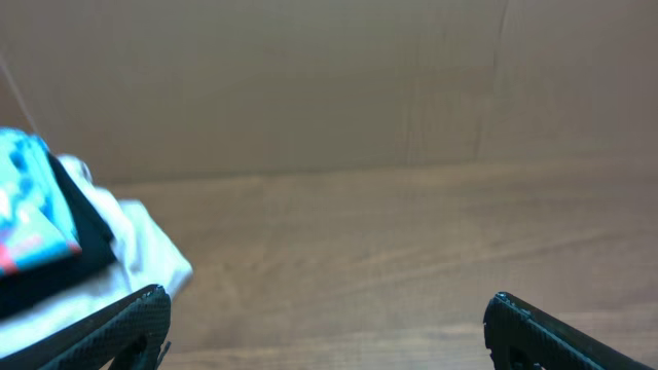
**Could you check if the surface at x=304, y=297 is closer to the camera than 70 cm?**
Yes

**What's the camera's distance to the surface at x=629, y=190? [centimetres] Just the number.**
56.5

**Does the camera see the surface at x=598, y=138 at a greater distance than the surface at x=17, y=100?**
Yes

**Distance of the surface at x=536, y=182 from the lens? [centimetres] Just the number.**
59.9

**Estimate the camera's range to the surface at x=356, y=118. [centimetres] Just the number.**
61.3

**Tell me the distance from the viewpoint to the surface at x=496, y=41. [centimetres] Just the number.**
56.7

